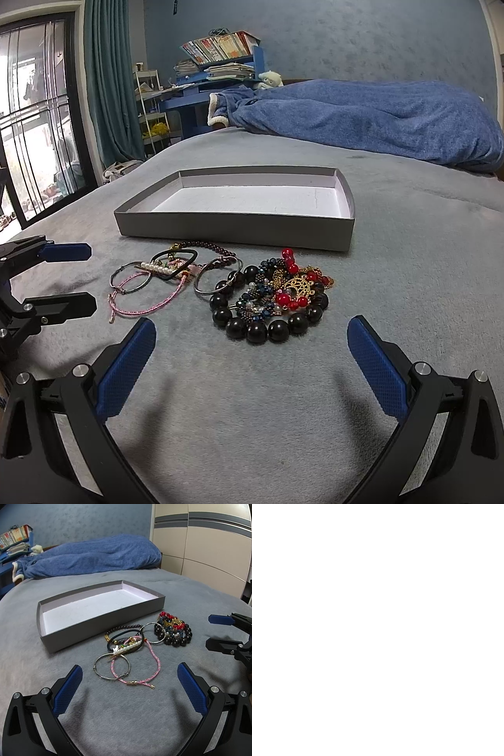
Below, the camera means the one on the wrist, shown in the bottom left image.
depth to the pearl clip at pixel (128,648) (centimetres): 17.8
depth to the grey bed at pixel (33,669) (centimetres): 13.8
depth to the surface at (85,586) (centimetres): 48.2
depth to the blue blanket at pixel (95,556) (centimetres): 86.4
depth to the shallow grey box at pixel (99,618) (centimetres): 19.3
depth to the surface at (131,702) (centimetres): 11.6
